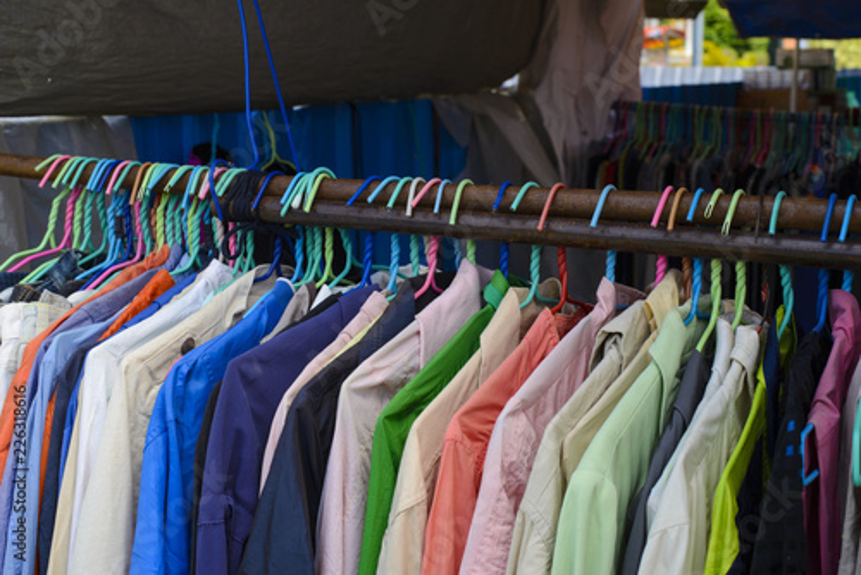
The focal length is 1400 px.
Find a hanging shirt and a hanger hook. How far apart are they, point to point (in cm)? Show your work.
Hanging shirt: at (314, 369), depth ~ 139.7 cm
Hanger hook: at (594, 222), depth ~ 138.0 cm
Gap across the image ~ 31.4 cm
Depth gap = 139.7 - 138.0 = 1.7 cm
Straight-line distance = sqrt(gap across the image**2 + depth gap**2) = sqrt(31.4**2 + 1.7**2) = 31.4 cm
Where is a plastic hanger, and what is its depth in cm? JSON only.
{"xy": [817, 329], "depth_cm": 133.8}
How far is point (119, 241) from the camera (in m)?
1.72
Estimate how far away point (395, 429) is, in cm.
135.3
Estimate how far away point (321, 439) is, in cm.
136.4
